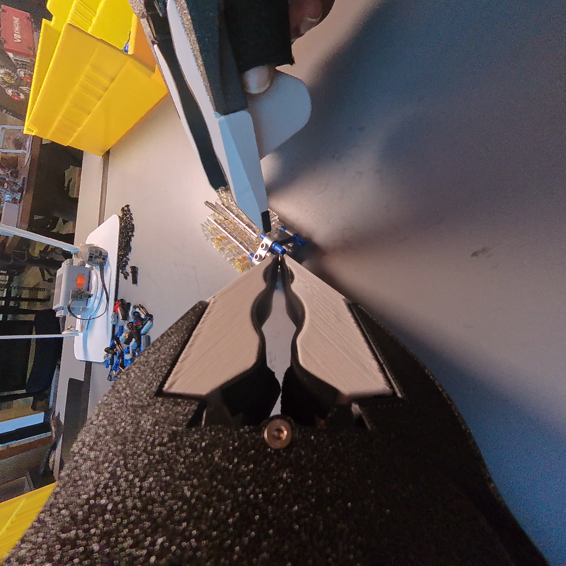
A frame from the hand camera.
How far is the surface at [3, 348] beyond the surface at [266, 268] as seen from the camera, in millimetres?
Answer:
Looks like 1455 mm.
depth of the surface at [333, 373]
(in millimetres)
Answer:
About 69 mm.
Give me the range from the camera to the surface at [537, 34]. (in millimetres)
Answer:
103 mm or so.
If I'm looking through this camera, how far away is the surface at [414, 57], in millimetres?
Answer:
It's roughly 134 mm from the lens.
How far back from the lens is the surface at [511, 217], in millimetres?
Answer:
Approximately 102 mm.
